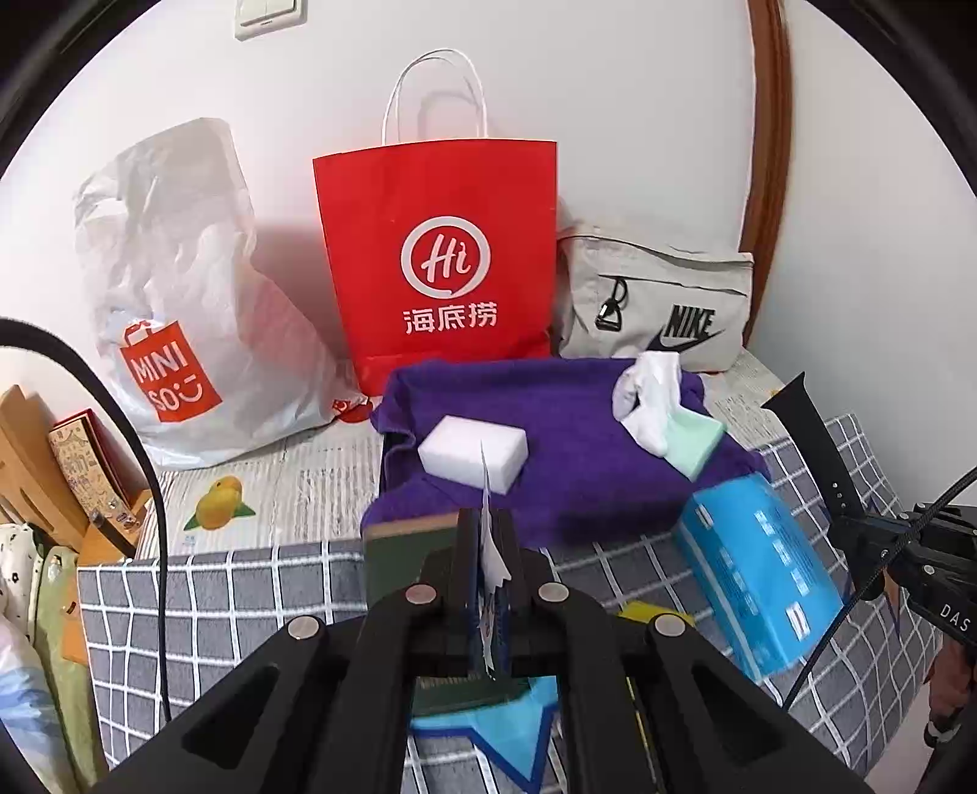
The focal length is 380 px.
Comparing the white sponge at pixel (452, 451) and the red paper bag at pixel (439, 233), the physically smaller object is the white sponge.
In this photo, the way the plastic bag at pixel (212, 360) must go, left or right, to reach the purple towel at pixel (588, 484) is right.
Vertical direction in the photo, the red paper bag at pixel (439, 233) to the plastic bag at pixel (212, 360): down.
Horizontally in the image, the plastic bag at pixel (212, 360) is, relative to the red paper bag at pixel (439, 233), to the left.
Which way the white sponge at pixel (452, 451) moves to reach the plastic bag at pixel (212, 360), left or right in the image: left.
